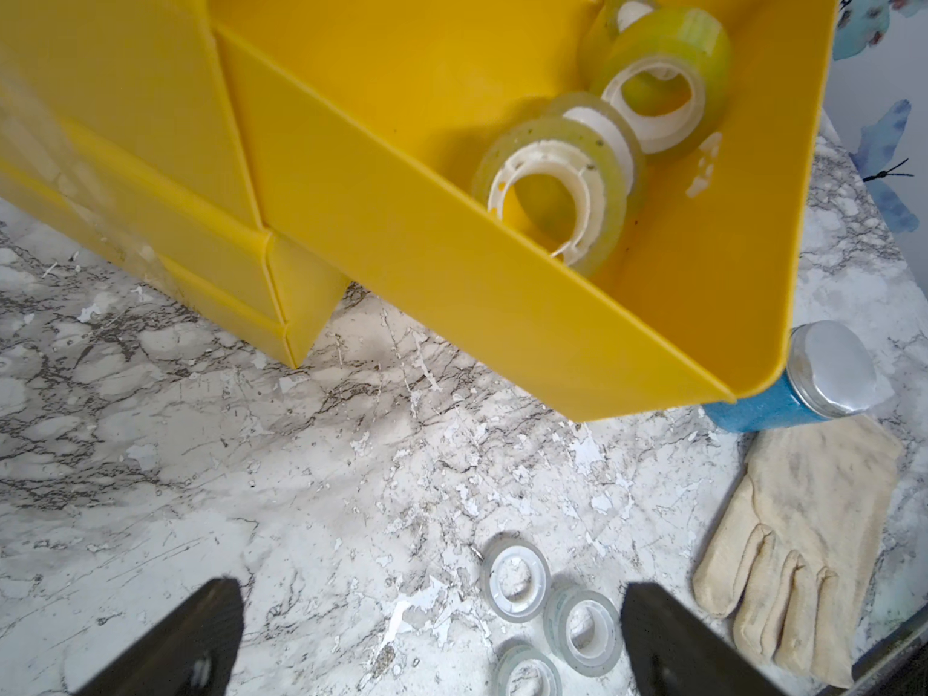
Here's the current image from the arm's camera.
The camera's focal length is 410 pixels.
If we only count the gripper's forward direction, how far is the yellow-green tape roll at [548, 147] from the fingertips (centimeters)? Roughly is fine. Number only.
8
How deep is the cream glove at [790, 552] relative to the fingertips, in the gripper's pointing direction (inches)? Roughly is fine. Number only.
6
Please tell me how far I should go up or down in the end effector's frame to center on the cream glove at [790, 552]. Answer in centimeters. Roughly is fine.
down by 17
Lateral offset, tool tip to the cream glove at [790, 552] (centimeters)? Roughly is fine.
right by 28
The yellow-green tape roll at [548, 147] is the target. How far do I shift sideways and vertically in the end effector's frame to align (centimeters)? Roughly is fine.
right by 4 and up by 9
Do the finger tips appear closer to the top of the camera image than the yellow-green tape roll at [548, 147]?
no
